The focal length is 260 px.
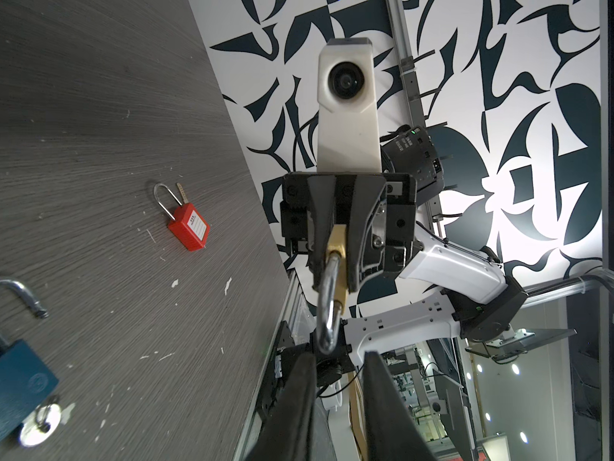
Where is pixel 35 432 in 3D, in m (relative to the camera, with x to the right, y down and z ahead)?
(-0.160, 0.112, 0.180)

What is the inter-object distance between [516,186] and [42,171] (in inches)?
35.63

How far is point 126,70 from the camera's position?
336mm

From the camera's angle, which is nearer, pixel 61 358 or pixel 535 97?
pixel 61 358

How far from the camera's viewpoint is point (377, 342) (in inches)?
17.21

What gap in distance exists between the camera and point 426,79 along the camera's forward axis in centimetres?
60.7

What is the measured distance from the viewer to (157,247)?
1.022ft

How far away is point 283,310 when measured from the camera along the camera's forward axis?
0.638 meters

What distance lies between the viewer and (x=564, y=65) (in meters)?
0.560

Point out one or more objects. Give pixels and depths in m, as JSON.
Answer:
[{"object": "silver shackle", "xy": [328, 312], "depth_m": 0.106}, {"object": "red padlock", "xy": [189, 225], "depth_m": 0.341}]

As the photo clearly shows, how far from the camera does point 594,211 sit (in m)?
0.649

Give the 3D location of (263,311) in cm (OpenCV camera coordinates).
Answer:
(-8.1, 14.8, 52.7)

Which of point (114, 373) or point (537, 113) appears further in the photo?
point (537, 113)

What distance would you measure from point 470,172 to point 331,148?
0.654 metres

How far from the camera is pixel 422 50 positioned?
1.940 ft

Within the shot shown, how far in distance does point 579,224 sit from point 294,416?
1004 mm

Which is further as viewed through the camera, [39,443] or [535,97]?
[535,97]

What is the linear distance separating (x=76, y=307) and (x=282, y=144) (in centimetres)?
55.8
